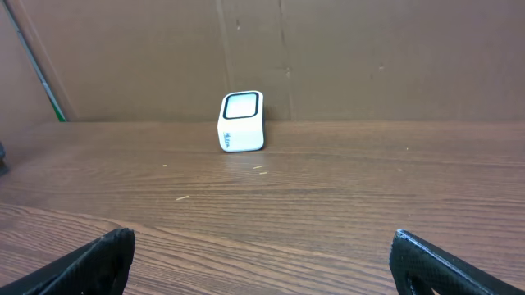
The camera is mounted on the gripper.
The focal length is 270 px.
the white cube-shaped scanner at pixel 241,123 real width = 8.9 centimeters.
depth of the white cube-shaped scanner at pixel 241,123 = 51.8 centimeters.
